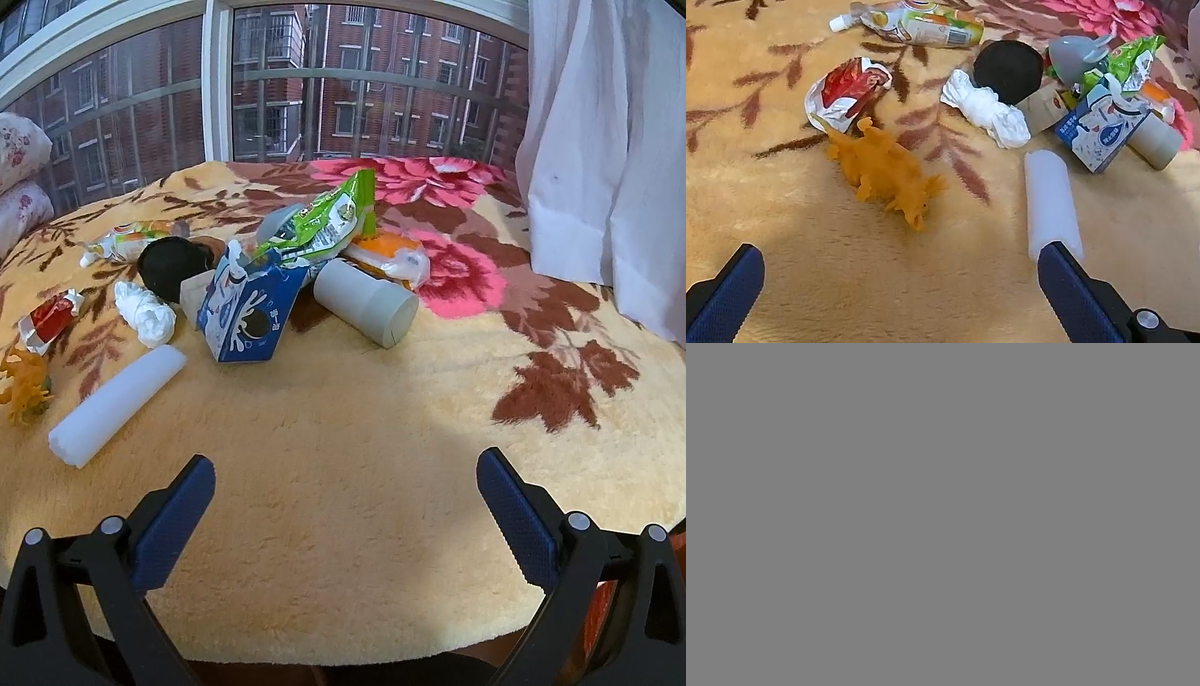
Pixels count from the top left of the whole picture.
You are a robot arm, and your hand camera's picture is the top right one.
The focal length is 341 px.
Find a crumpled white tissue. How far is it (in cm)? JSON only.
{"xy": [986, 108], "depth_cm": 28.6}
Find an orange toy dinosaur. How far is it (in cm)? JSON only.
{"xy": [886, 174], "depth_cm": 19.4}
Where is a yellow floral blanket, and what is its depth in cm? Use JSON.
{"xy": [845, 319], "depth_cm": 15.5}
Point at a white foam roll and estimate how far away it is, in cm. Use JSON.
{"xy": [1051, 201], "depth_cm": 20.0}
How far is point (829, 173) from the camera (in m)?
0.228
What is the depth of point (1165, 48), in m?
0.546
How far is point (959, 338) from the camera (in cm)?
15.5
